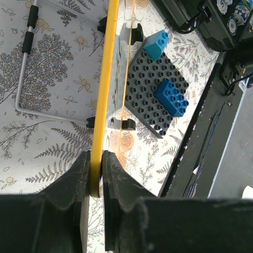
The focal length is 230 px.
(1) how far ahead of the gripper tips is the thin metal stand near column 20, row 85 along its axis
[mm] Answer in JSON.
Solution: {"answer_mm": 136}
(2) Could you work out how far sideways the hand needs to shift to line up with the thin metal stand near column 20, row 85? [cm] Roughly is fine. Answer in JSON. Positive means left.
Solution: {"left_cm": 10}
